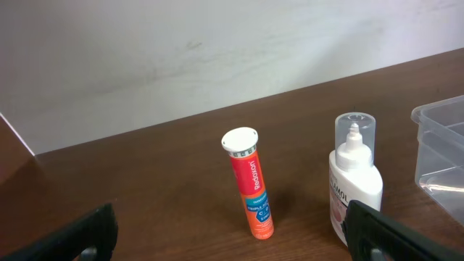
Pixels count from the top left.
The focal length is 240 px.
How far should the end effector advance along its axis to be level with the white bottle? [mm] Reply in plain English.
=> The fingertips would draw level with the white bottle after a forward move of 90 millimetres.
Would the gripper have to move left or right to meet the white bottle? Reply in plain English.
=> To bring the tool in line with the white bottle, nudge it right.
